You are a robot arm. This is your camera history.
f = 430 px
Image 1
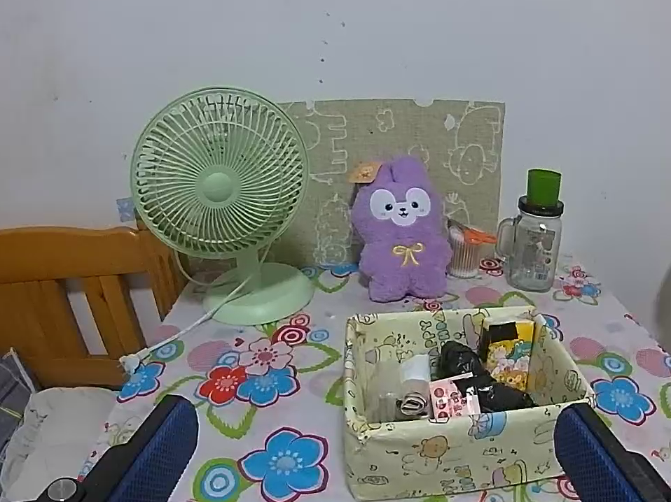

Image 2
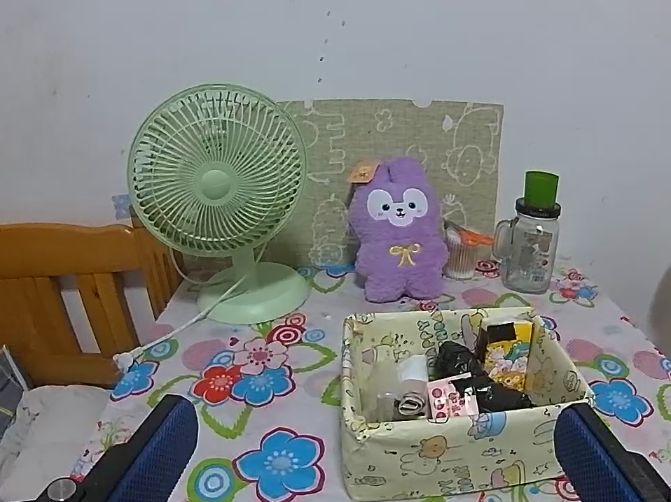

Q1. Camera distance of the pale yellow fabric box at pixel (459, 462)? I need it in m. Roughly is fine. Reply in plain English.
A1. Somewhere near 0.30 metres.

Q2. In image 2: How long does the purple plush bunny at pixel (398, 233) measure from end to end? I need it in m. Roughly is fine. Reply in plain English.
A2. My estimate is 0.22 metres.

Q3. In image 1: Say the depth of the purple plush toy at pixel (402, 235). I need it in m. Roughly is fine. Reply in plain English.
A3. Estimated at 0.62 metres.

